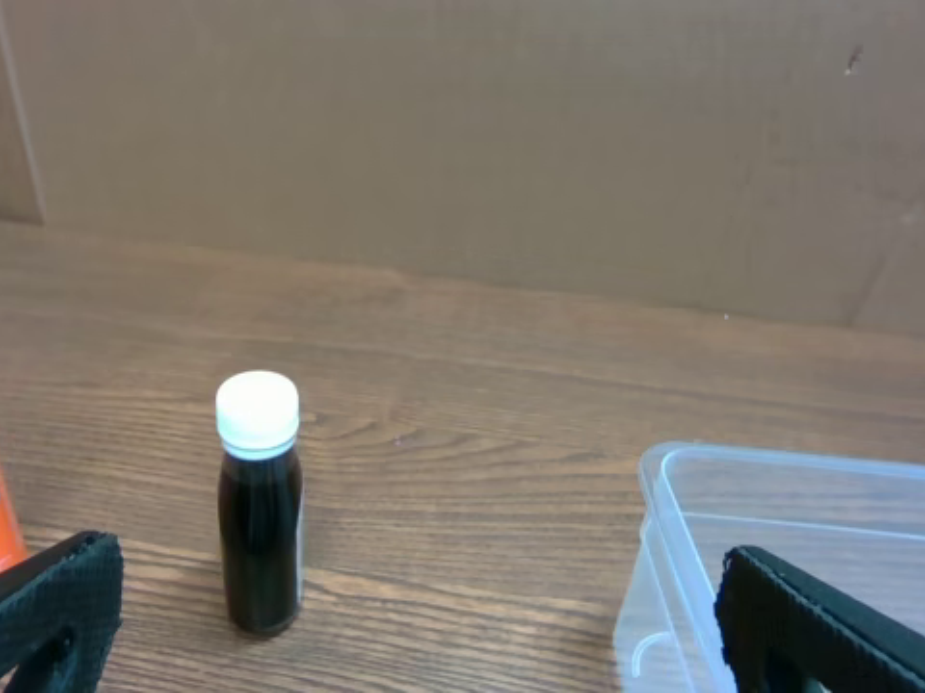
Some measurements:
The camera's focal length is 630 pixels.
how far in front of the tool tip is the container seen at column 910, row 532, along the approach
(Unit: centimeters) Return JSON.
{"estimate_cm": 13}
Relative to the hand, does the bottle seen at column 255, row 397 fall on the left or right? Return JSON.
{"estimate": "left"}
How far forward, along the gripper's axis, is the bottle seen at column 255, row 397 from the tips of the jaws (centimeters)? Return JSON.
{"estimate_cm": 13}
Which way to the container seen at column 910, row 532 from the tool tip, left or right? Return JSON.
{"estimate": "right"}
